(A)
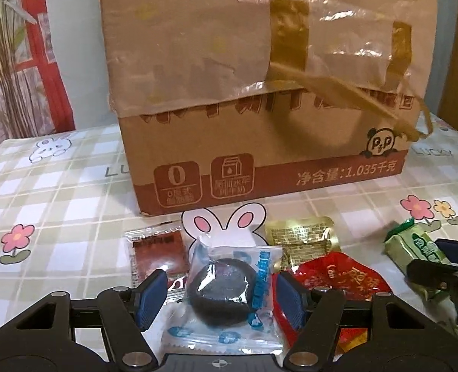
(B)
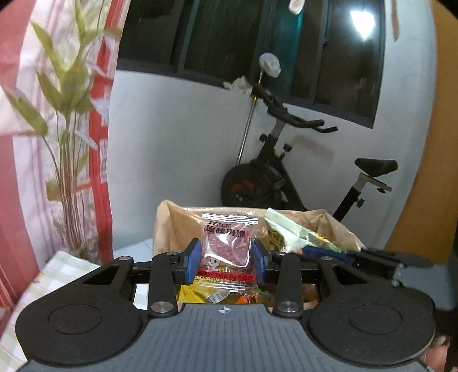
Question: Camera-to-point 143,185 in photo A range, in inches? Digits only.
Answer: 8.5

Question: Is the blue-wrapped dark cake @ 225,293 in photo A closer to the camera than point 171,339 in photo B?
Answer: No.

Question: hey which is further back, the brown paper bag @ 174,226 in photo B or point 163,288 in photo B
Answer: brown paper bag @ 174,226 in photo B

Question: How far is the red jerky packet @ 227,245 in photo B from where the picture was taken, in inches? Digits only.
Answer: 5.8

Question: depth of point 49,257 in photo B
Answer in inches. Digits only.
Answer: 15.4

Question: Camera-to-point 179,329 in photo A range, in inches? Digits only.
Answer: 6.1

